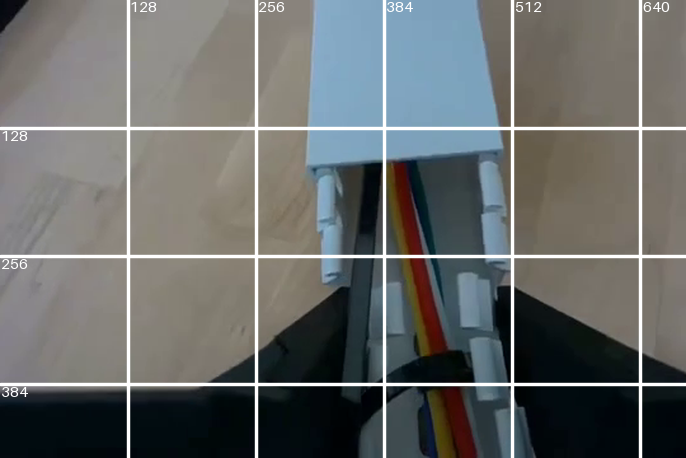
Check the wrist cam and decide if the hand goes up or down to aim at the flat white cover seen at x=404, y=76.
up

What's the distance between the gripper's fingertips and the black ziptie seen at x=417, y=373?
2.6 centimetres

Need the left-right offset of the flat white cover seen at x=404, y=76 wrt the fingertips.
0.8 centimetres left

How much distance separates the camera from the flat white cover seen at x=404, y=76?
10.1 centimetres

